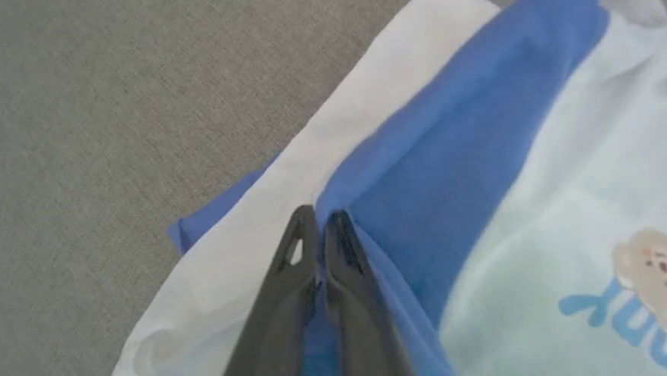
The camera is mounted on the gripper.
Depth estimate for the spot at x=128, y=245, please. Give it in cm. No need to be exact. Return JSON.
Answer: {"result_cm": 16}
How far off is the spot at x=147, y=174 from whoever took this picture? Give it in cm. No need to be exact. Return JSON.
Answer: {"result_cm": 16}
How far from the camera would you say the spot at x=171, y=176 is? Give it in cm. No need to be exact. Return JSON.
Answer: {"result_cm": 16}
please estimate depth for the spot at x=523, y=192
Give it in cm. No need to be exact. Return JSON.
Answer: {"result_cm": 15}
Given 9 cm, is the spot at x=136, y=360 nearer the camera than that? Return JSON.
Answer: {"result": false}
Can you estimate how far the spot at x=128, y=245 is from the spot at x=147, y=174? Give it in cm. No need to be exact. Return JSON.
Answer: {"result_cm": 3}
